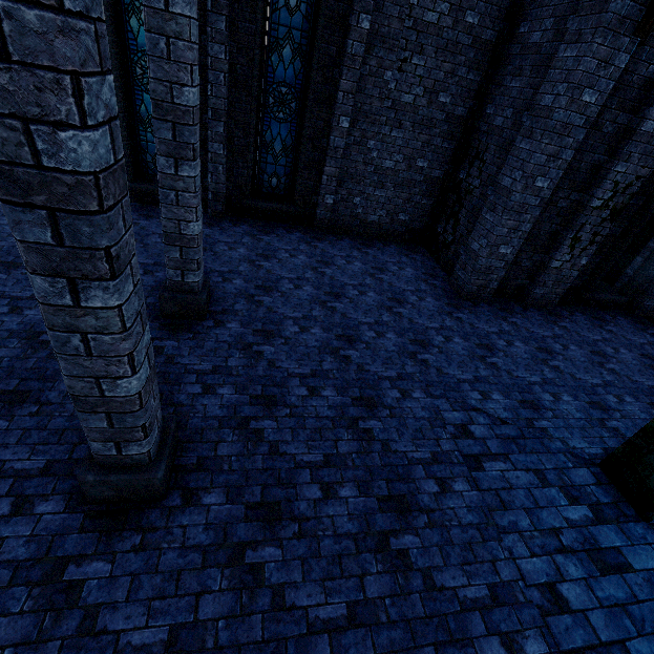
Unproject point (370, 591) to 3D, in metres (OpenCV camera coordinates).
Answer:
(0.41, 2.52, 3.22)

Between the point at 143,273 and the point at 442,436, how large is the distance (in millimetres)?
6159

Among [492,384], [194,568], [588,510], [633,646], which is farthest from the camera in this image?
[492,384]

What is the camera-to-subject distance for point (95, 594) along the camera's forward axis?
2.81 m

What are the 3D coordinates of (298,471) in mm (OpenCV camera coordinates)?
(-336, 1724, 4013)

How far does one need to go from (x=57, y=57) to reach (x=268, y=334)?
4689mm

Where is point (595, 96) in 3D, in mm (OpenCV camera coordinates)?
(4805, -4129, 5992)

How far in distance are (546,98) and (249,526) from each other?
8.56 m

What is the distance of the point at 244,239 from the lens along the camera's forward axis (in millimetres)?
8699

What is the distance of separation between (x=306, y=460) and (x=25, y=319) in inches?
185

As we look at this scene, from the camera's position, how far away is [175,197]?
15.1 feet

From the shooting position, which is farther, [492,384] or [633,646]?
[492,384]

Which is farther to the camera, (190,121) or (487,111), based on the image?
(487,111)

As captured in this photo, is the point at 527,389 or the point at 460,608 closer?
the point at 460,608

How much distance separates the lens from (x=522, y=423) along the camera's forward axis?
17.8 feet

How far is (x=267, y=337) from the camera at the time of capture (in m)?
5.83

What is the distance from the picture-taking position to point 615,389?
6.69 meters

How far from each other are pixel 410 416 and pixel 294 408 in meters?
1.76

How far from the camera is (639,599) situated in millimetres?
3686

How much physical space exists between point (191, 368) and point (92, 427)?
86.3 inches

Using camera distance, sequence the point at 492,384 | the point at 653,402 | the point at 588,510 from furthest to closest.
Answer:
the point at 653,402
the point at 492,384
the point at 588,510

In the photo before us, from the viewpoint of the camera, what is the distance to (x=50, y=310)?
6.77ft

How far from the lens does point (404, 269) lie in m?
9.25
